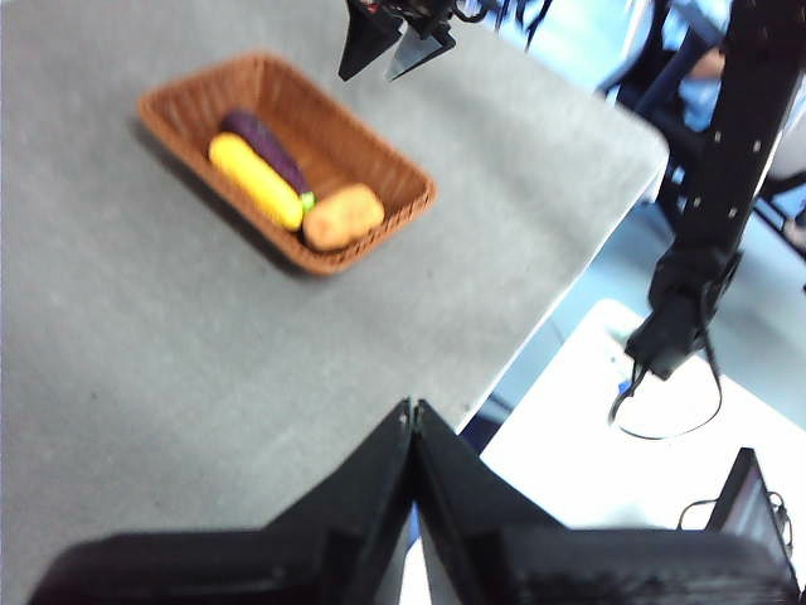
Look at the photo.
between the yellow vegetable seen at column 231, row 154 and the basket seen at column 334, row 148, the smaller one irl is the yellow vegetable.
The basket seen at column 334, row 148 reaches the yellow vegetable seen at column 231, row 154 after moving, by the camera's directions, 0.09 m to the left, 0.03 m down and 0.09 m back.
